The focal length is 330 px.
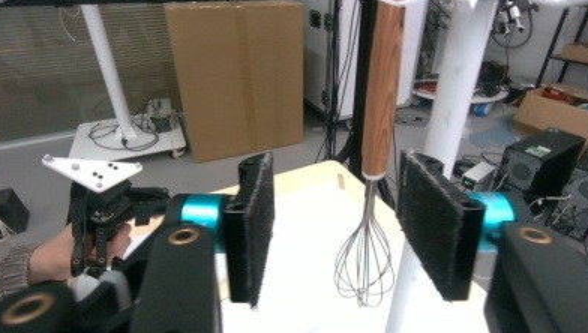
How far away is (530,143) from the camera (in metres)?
1.470

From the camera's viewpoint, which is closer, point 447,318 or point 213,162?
point 447,318

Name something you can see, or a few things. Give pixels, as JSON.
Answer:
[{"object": "whisk", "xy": [375, 128]}]

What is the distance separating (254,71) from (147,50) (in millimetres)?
896

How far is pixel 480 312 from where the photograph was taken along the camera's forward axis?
1.494ft

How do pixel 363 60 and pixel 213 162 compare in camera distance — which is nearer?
pixel 363 60

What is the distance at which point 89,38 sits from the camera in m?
2.173

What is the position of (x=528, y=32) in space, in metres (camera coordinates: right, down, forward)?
(1.973, -1.129, 2.659)

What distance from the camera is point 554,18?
8.155 feet

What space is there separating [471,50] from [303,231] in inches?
19.18

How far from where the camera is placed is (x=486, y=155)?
2101mm

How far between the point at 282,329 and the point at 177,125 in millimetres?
2071

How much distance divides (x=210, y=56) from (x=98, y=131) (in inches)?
42.81

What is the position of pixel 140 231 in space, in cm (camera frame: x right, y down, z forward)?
(-29.1, 12.3, 62.2)

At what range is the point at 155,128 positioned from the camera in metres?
2.230

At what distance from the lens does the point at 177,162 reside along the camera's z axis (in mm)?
2056

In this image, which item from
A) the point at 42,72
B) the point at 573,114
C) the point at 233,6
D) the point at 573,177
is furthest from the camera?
the point at 42,72

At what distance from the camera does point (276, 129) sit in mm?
2153
